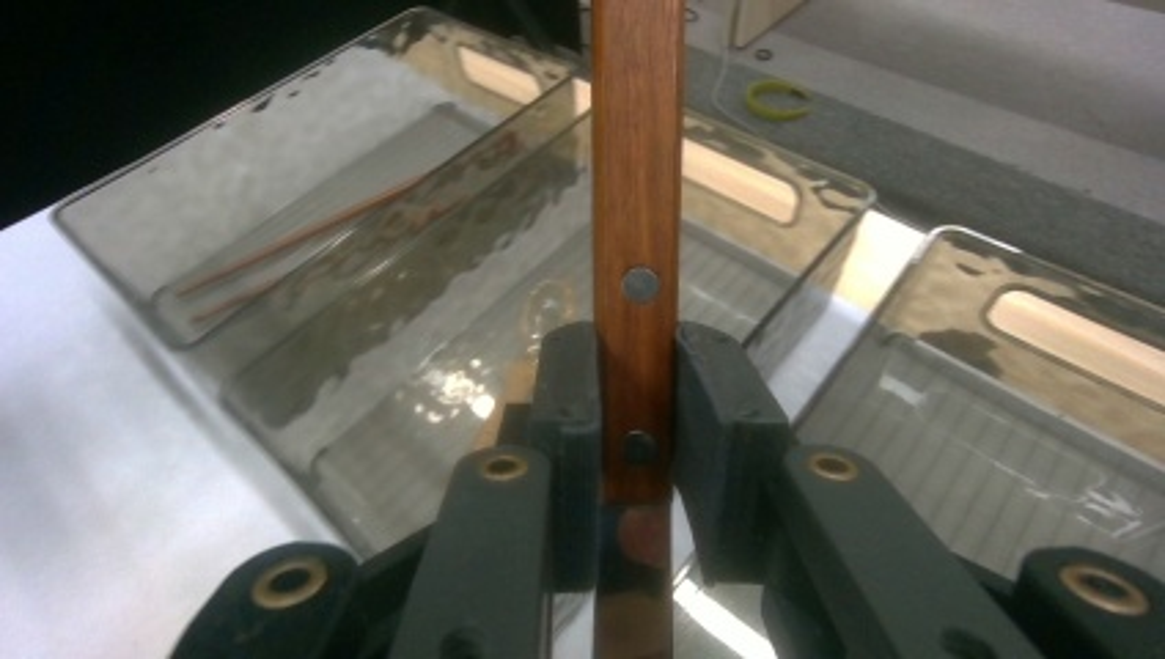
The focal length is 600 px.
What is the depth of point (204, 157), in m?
0.363
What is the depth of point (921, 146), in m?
1.469
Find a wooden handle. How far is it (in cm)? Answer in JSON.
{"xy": [636, 70], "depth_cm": 8.2}
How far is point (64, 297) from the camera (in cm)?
38.3
